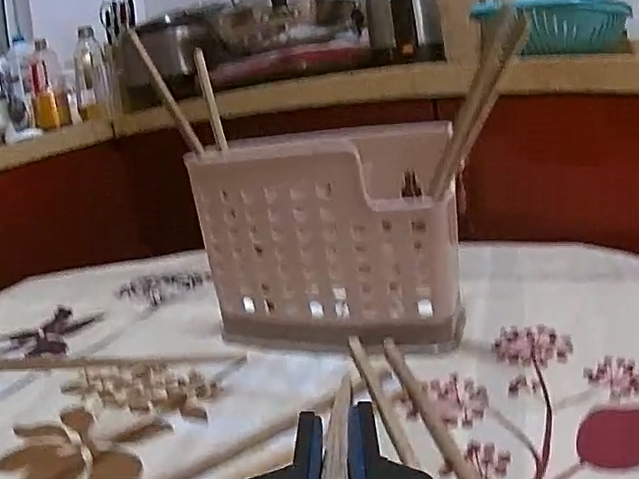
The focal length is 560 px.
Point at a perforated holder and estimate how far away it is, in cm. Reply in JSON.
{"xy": [318, 250], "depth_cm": 35.8}
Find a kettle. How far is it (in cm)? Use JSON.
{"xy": [404, 22], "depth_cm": 91.8}
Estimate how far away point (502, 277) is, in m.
0.472
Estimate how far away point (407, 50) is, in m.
0.938
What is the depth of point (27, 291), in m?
0.633
